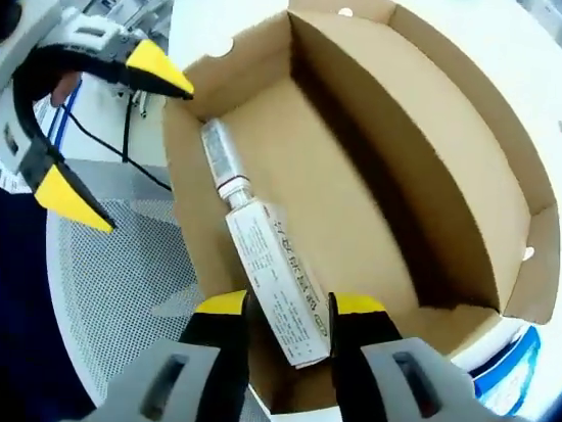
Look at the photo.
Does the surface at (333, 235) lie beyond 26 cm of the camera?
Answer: no
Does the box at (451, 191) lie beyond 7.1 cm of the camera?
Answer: yes
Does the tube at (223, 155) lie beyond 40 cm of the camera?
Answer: no
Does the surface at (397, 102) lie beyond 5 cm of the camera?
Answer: yes
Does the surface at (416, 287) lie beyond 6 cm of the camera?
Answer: yes
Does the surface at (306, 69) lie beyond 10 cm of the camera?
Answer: yes
